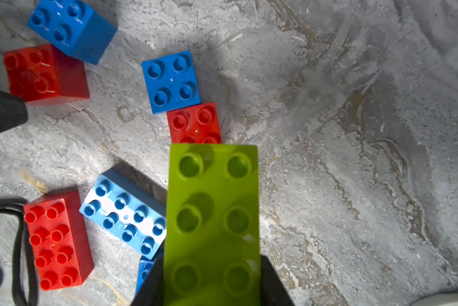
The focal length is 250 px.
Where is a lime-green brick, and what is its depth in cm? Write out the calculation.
Pixel: (212, 252)
Edge pixels: (164, 251), (259, 251)
Span in the image = 259 − 164 = 95 px
Real span ≈ 3.0 cm
Depth = focal length × real span ÷ span in the image = 250 × 3.0 ÷ 95 = 7.9 cm
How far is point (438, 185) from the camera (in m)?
0.198
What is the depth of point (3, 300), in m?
0.210
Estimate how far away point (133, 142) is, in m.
0.199
